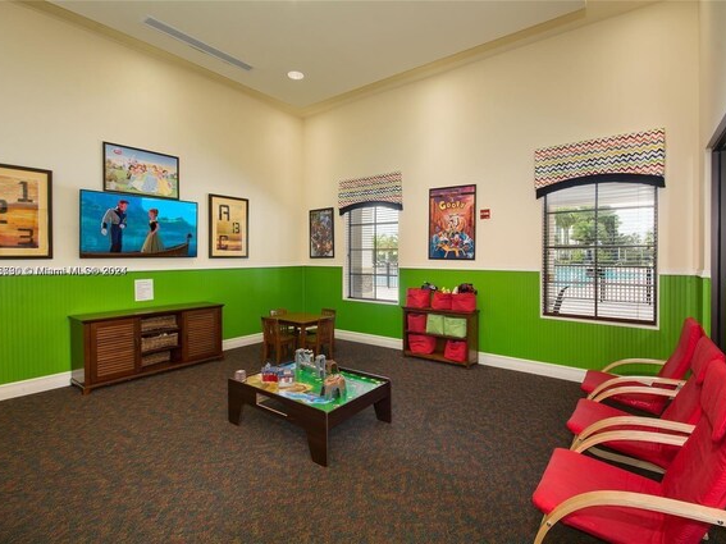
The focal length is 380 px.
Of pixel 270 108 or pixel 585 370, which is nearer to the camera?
pixel 585 370

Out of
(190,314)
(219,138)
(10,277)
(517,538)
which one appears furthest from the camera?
(219,138)

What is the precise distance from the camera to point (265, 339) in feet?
17.0

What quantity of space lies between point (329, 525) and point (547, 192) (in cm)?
411

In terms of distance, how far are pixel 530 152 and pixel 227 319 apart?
484cm

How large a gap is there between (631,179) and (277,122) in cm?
533

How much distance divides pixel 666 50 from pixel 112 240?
6406mm

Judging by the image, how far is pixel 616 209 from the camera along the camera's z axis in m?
4.14

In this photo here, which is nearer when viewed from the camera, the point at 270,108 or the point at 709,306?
the point at 709,306

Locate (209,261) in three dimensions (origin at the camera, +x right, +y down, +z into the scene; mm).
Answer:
(-2261, -152, 5689)

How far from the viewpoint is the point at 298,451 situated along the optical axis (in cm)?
287

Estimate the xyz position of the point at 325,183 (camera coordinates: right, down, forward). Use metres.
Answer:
(-0.65, -1.56, 6.77)

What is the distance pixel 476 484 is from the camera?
8.01 ft

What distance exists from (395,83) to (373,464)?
5.28 meters

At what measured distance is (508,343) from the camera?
15.9 feet

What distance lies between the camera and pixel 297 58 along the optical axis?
4847mm

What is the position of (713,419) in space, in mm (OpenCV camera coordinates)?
(1425, 598, 1514)

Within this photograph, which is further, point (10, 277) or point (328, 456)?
point (10, 277)

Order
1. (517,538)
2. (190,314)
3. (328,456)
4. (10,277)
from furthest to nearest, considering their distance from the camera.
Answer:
(190,314) → (10,277) → (328,456) → (517,538)

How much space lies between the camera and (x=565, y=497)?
1675 millimetres

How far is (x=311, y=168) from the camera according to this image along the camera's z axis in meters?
6.96

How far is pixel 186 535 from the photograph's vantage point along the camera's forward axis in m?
2.05

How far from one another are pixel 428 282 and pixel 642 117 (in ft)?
10.2
